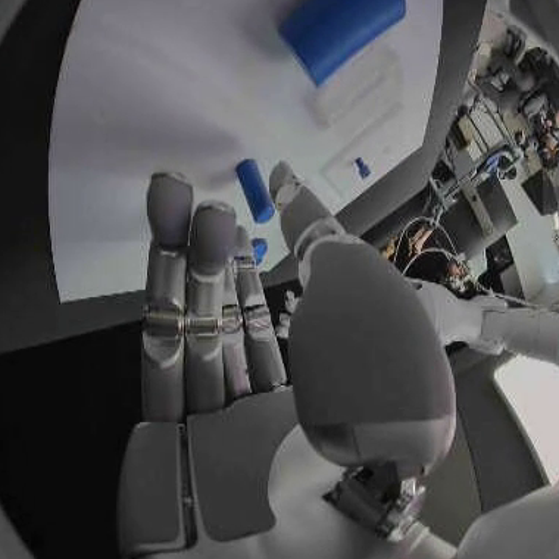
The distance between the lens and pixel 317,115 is 138 mm.
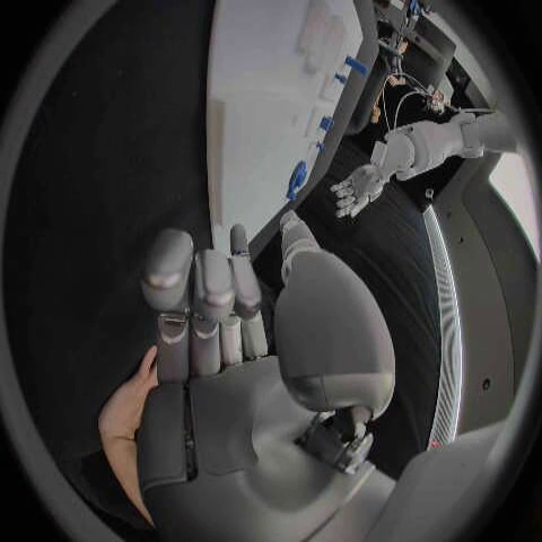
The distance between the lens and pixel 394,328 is 807 mm.
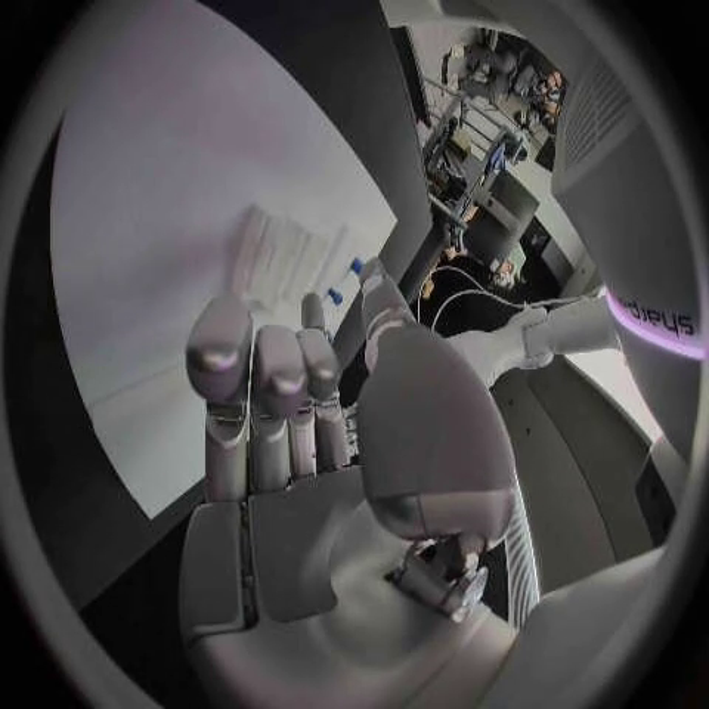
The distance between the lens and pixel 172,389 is 115 mm.
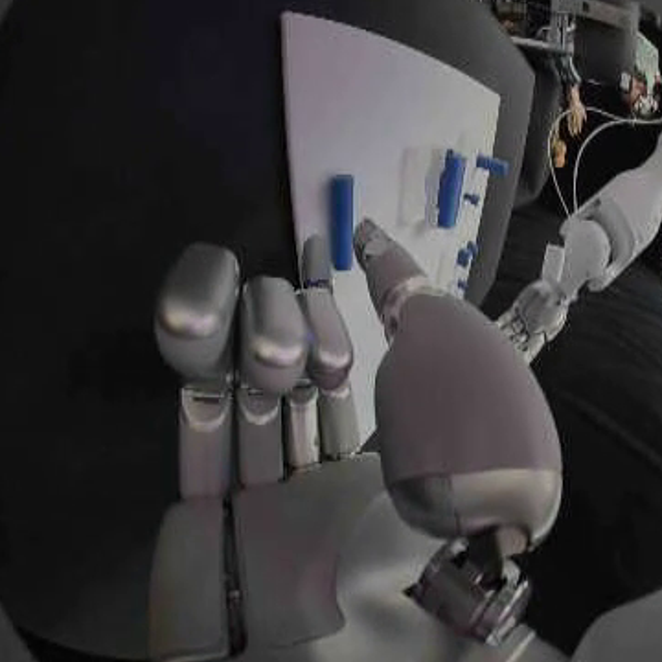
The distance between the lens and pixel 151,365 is 119 mm.
